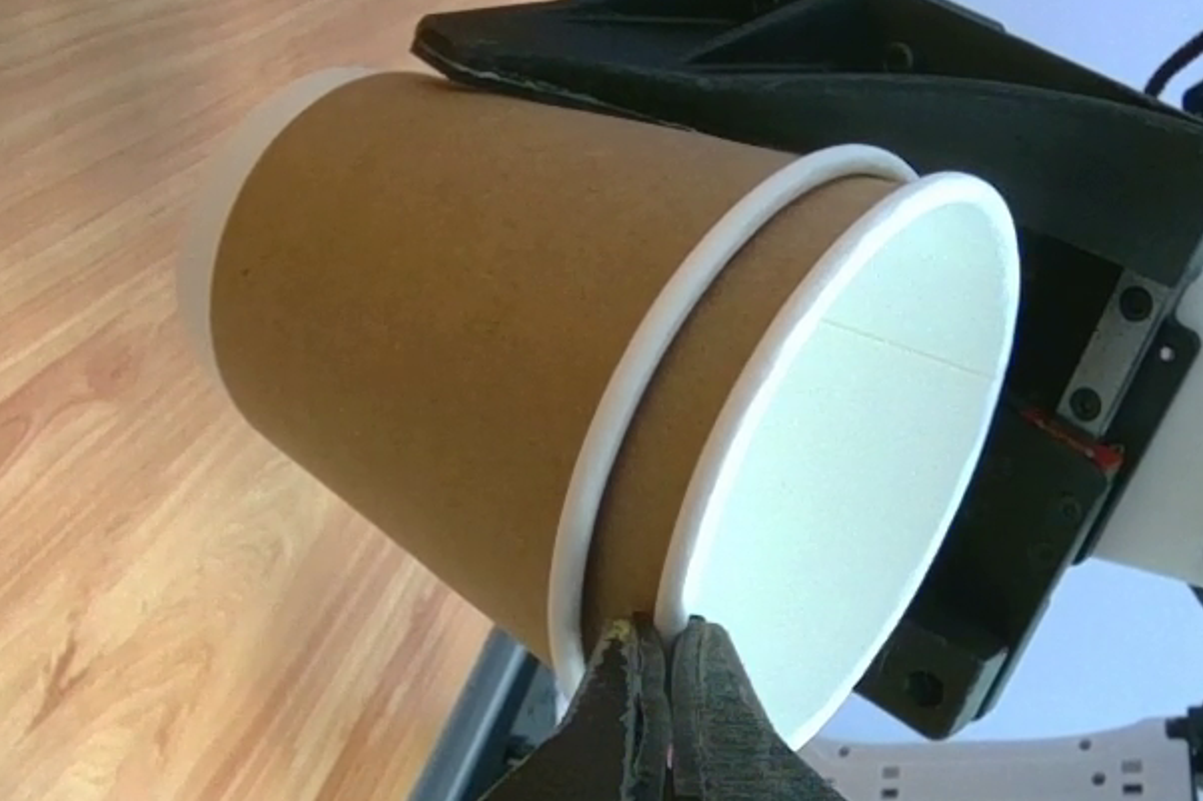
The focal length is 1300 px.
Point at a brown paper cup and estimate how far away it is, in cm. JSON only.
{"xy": [610, 340], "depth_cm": 14.7}
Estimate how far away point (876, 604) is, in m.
0.209
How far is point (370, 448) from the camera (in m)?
0.173
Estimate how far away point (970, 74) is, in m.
0.215
